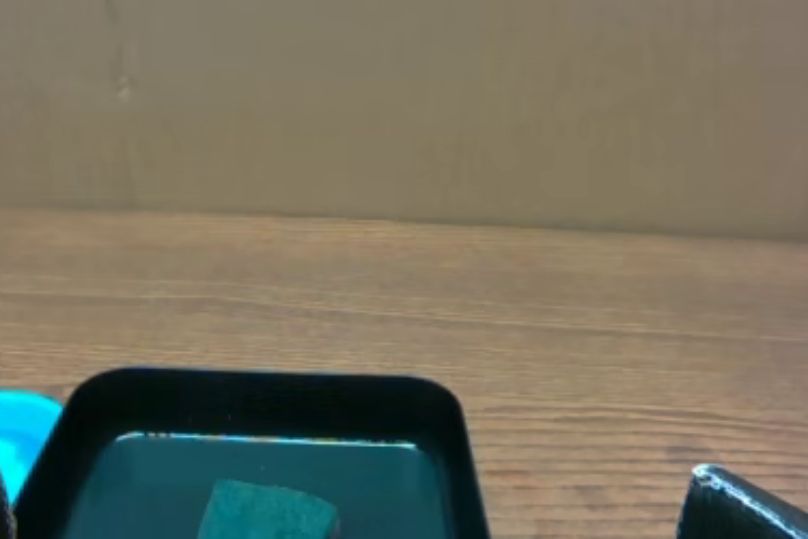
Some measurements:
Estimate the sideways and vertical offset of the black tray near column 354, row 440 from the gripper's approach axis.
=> Move 0.2 inches to the right and 6.8 inches down.
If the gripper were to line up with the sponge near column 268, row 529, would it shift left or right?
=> It's left for the sponge near column 268, row 529.
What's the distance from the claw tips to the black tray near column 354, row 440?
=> That's about 10.9 inches.
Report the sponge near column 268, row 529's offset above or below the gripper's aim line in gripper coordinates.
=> For the arm to point straight at the sponge near column 268, row 529, its up/down shift in the gripper's own frame is 5.9 inches down.
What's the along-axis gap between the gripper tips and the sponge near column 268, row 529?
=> 5.4 inches ahead.
